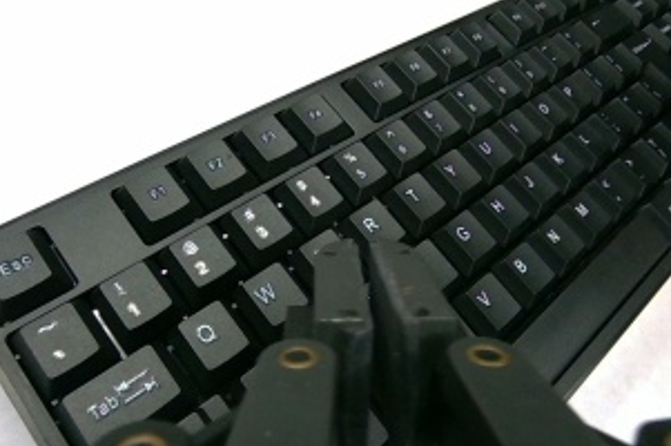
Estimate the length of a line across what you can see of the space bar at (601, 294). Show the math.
Real span ≈ 1.6 cm
Edge pixels: (580, 274), (615, 308)
Span in pixels = √((615 - 580)² + (308 - 274)²) = 49 px
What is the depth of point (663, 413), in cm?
16.1
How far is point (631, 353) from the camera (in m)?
0.169
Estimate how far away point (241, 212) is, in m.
0.134
